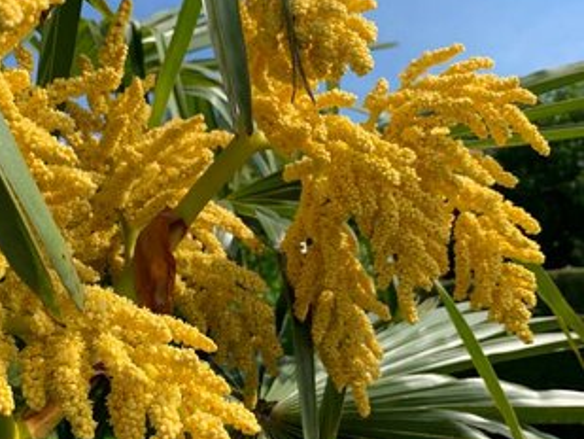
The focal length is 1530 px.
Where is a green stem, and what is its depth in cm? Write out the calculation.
Position in the image: (220, 175)
Endpoints: (180, 216), (257, 133)
Span in pixels = sqrt((257 - 180)^2 + (216 - 133)^2) = 113 px
Physical span ≈ 7.6 cm
Depth = focal length * physical span / span in pixels = 1530 * 7.6 / 113 = 102.9 cm
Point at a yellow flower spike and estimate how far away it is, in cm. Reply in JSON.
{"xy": [382, 169], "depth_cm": 96.1}
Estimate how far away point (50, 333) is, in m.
0.896
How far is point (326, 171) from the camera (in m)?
0.997
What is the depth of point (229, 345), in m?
1.098
